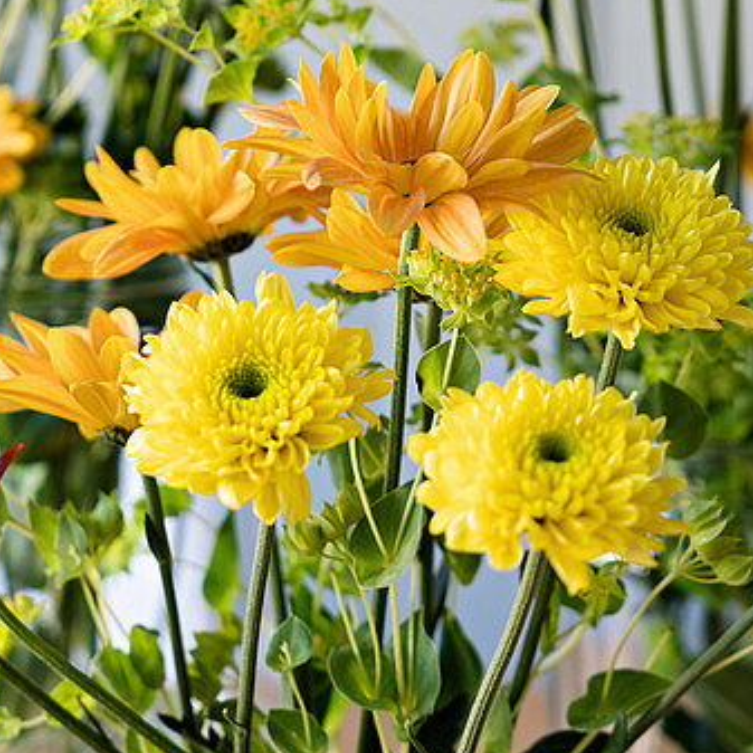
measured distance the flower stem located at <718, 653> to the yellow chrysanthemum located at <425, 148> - 10 cm.
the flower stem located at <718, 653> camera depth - 63 cm.
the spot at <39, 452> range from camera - 78 cm.
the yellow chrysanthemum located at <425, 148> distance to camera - 61 cm.
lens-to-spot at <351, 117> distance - 61 cm.
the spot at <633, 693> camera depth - 65 cm.
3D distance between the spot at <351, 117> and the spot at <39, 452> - 20 cm.
